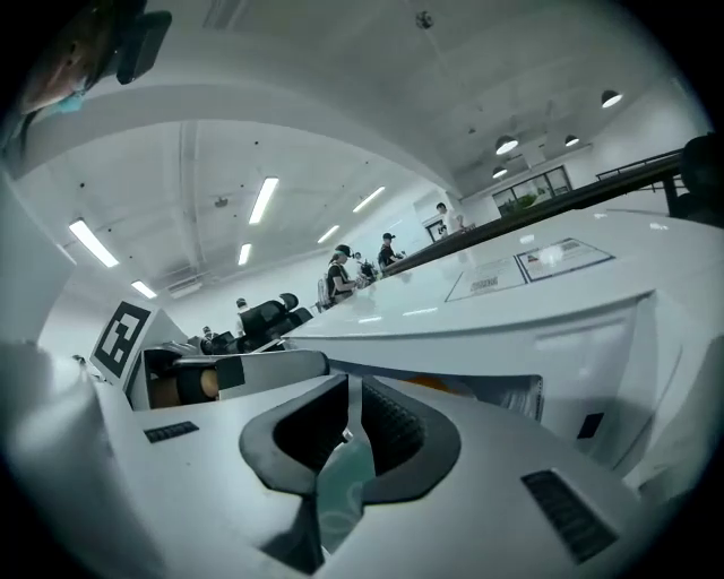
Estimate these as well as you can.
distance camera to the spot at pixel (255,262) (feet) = 15.6
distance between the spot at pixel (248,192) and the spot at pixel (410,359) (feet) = 13.2
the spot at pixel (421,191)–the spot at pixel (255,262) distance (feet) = 17.7
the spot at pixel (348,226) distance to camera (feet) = 18.0
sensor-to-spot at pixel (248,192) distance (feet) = 9.1
